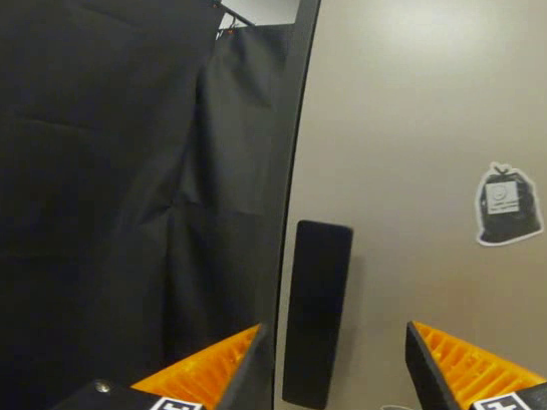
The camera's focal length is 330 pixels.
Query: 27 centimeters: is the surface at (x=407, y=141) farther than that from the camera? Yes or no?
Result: No.
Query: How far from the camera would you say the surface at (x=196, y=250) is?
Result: 54.0 centimeters.
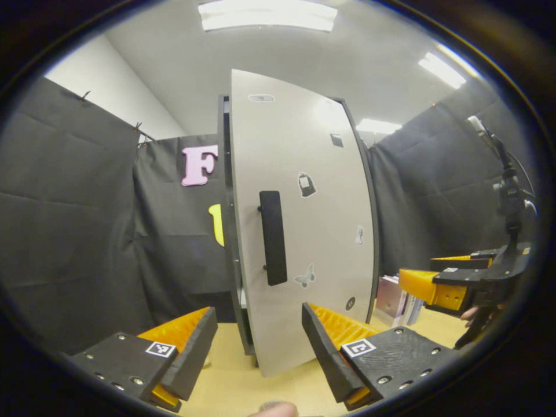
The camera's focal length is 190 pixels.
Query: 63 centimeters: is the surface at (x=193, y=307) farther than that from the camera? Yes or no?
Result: Yes.
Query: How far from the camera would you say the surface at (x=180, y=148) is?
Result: 123.1 centimeters.
